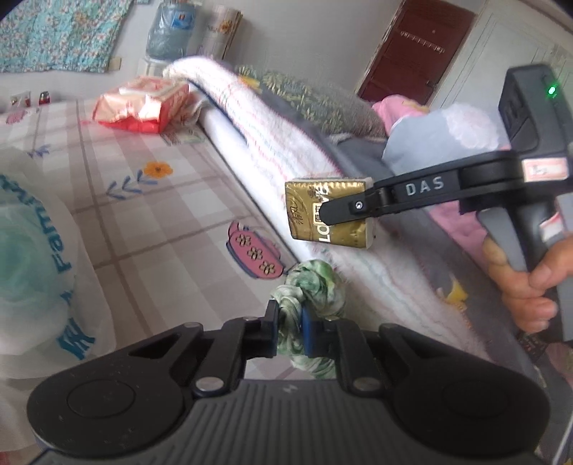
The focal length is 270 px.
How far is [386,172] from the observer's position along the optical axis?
17.78 inches

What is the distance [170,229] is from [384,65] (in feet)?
9.177

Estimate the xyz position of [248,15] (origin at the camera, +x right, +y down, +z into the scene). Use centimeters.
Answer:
(-27.5, -150.9, 130.3)

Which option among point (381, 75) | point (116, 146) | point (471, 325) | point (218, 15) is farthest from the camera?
point (381, 75)

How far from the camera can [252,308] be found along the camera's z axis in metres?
0.194

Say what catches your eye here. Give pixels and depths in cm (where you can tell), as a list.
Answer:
- green-and-white twisted soft cloth (311, 286): 14.7 cm
- red-and-white package (143, 104): 28.5 cm
- folded white blanket (271, 142): 30.2 cm
- checked bedsheet (161, 222): 21.7 cm
- gold tissue pack (307, 200)

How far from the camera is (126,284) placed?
0.163 meters

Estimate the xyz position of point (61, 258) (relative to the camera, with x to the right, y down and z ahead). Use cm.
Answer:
(-13.8, 1.1, 11.7)

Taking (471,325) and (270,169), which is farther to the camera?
(270,169)

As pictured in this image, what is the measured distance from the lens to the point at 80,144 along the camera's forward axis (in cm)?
24.4

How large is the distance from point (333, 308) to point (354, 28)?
261.3cm

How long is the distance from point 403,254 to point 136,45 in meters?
1.779

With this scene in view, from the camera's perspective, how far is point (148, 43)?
105.4 centimetres

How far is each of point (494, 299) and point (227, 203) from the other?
350 mm

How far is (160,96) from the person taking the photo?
0.977 feet

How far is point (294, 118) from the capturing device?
0.349 meters

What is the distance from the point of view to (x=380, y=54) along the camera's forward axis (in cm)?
211.4

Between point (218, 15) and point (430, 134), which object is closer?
point (430, 134)
